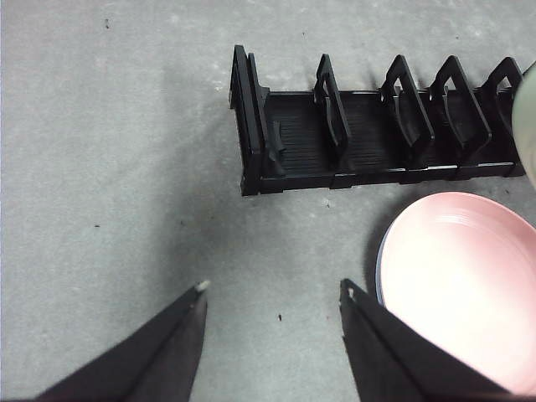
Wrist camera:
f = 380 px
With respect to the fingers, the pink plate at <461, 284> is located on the right.
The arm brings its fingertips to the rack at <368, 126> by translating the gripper 4.1 inches right, 0.0 inches up and 12.6 inches forward.
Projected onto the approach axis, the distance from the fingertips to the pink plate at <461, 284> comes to 8.4 inches.
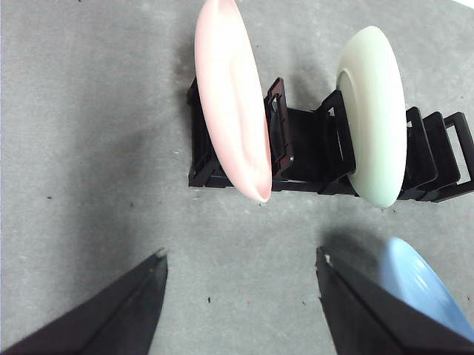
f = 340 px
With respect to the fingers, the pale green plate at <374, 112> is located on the right.
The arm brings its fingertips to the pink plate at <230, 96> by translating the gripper 0.4 inches left, 1.6 inches up and 5.6 inches forward.
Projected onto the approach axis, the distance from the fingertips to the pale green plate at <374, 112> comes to 7.8 inches.
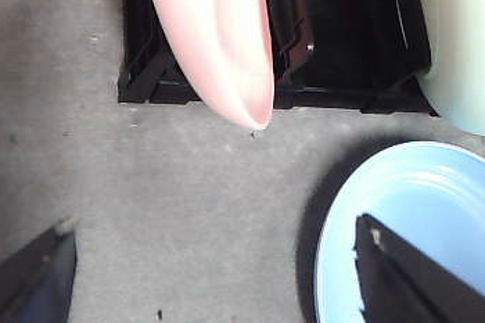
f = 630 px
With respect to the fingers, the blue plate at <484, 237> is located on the right.
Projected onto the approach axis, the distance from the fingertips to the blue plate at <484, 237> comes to 10.3 inches.
